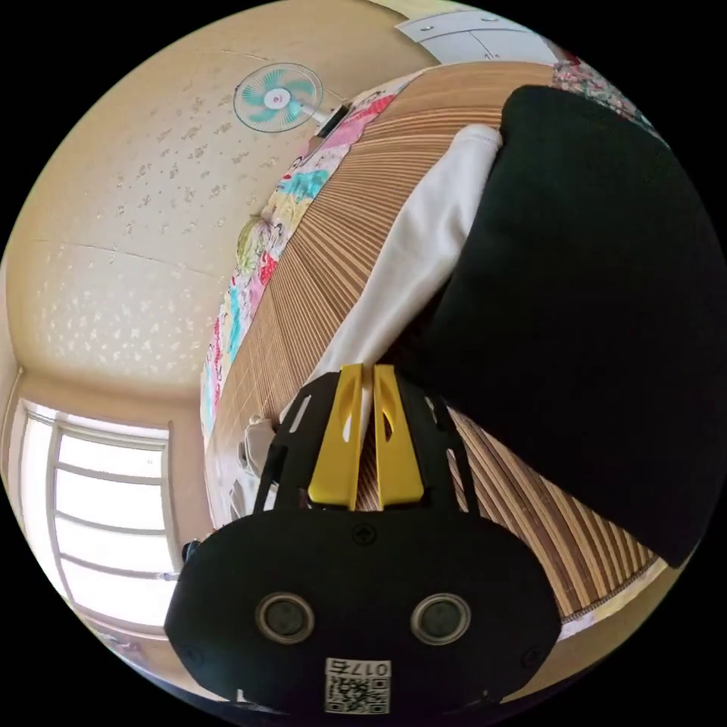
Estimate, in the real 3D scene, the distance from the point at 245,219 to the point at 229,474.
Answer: Approximately 1419 millimeters.
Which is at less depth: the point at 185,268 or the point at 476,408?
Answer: The point at 476,408.
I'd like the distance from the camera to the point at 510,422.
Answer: Approximately 126 millimeters.
